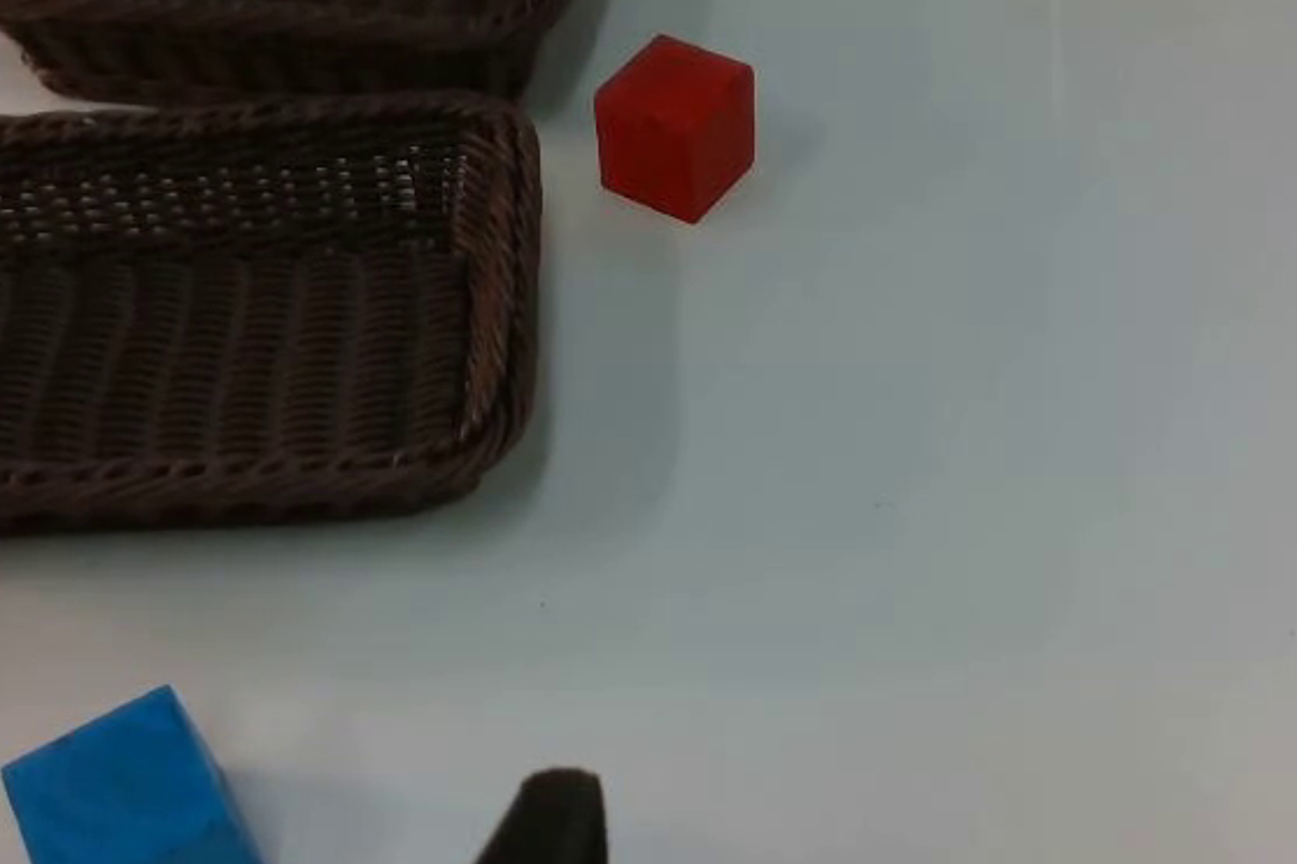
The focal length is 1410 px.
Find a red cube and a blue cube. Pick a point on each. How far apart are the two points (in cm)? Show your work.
Red cube: at (676, 124), depth ≈ 55.9 cm
Blue cube: at (133, 830), depth ≈ 37.4 cm
Difference across the image ≈ 27.2 cm
Depth difference = 55.9 - 37.4 = 18.5 cm
Distance = sqrt(difference across the image^2 + depth difference^2) = sqrt(27.2^2 + 18.5^2) = 32.9 cm
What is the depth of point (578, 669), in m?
0.454
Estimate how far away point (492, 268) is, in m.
0.513
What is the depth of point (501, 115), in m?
0.540
